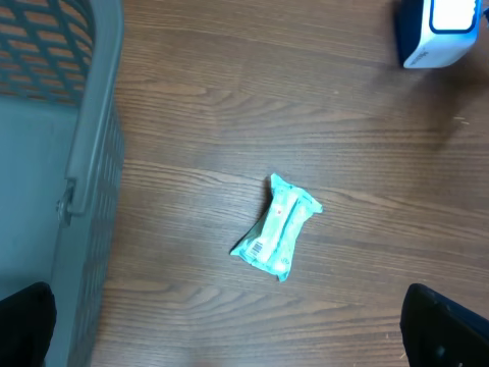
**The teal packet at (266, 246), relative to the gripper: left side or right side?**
Right

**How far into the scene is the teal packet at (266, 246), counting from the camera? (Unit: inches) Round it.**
17 inches

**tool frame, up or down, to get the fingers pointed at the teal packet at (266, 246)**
Down

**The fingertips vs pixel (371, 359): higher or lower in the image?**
Higher

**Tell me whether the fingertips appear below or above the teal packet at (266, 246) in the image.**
Below

